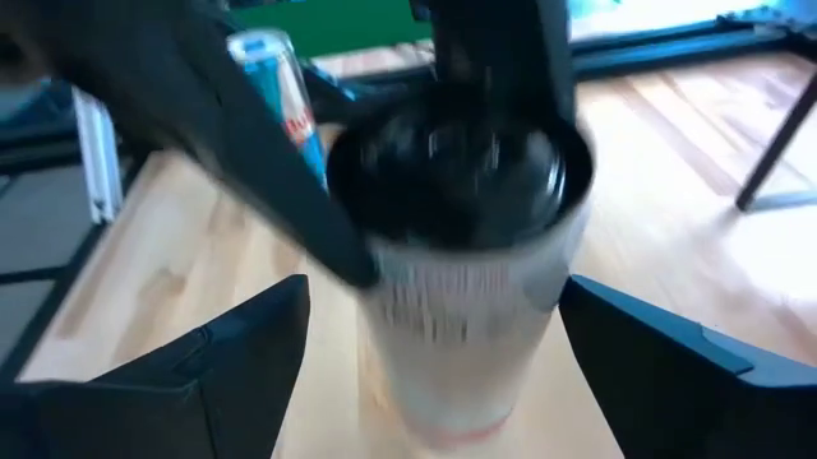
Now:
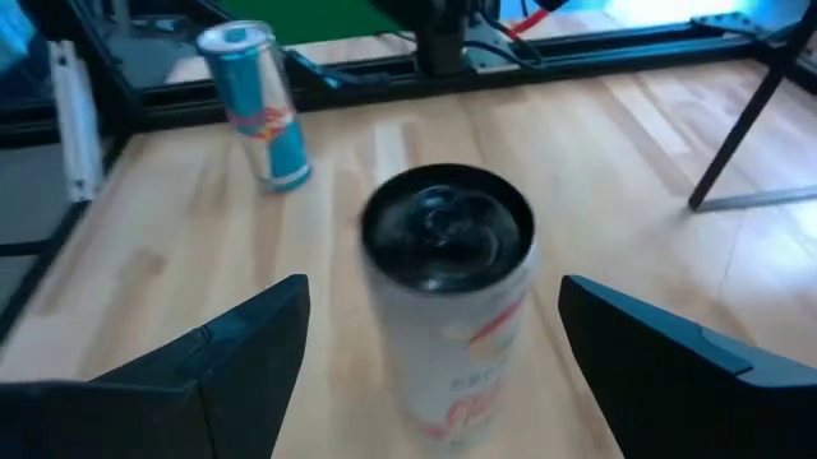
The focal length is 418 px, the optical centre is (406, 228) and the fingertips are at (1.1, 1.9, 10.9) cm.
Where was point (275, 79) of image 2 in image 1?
[294, 90]
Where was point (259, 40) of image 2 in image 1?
[278, 50]
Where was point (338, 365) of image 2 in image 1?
[368, 391]
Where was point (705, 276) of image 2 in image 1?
[764, 279]
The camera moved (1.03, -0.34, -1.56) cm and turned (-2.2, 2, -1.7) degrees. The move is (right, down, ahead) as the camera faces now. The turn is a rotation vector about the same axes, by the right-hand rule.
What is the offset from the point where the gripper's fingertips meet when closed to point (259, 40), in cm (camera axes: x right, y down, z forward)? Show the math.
Match in image 1: (278, 50)
Lens distortion: small, but there's too little parallax to triangulate reliably
Estimated depth ≈ 29.6 cm
Right of the camera ≈ -10.5 cm
Down from the camera ≈ -13.5 cm
From the fingertips = (right, down, depth) - fingertips = (-10.5, -13.5, 29.6) - (1.1, 1.9, 10.9) = (-11.6, -15.4, 18.7) cm
Is that point where the fingertips would close? no
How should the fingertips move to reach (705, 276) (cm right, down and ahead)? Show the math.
Match in image 1: (764, 279)
Lens distortion: small
Without the rotation = (764, 279) rotated by (2.2, -2, 1.7) degrees = (737, 272)
Disparity in x = 737 - 705 = 32 px
Pixels from centre = 737 - 406 = 331 px
Depth = (focal length · move right - pixels from centre · move ahead) / disparity = (418 · 1.03 - 331 · (-1.56)) / 32 = (430.54 - (-516.36)) / 32 = 946.9 / 32 = 29.6 cm
Right of the camera ≈ 21.5 cm
Down from the camera ≈ 3.4 cm
From the fingertips = (right, down, depth) - fingertips = (21.5, 3.4, 29.6) - (1.1, 1.9, 10.9) = (20.4, 1.5, 18.7) cm
Is that point where the fingertips would close? no
